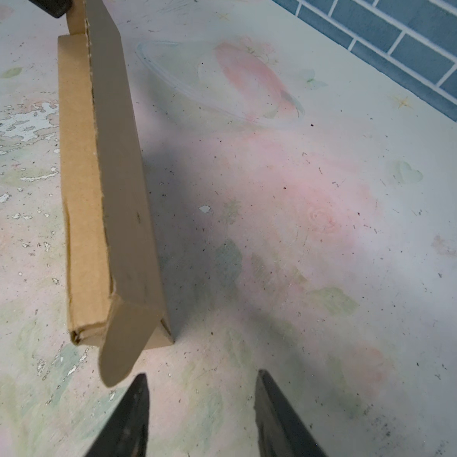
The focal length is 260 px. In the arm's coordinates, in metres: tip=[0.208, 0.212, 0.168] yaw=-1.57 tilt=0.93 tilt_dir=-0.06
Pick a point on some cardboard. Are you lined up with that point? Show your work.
Cardboard: pixel (112, 188)
Going straight down, the gripper lands at: (183, 378)
Error right in the picture ≈ -0.040 m
Error up in the picture ≈ 0.078 m
Picture right, in the arm's axes = (cos(yaw), sin(yaw)) = (cos(-1.57), sin(-1.57)) = (0.001, -1.000)
Picture up, in the arm's axes = (-sin(yaw), cos(yaw)) = (1.000, 0.001)
Move = error right × picture right + error up × picture up = -0.040 × (0.001, -1.000) + 0.078 × (1.000, 0.001) = (0.078, 0.040) m
Target = tip + move = (0.208, 0.212) + (0.078, 0.040) = (0.286, 0.252) m
Length of the move = √(0.078² + 0.040²) = 0.088 m
Lined up (within 0.02 m)? 0.088 ≥ 0.02, so no
